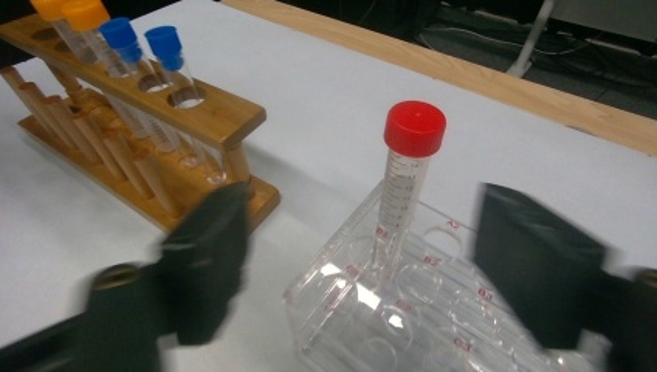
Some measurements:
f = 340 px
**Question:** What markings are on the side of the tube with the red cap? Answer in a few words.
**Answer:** Measuring lines and numbers

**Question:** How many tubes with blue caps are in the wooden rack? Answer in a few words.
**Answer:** Two

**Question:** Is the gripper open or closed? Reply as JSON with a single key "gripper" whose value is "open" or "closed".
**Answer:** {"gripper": "open"}

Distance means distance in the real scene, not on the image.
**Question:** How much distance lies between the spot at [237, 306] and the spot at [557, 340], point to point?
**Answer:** Approximately 174 mm

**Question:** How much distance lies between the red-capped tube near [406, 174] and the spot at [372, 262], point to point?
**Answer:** Approximately 42 mm

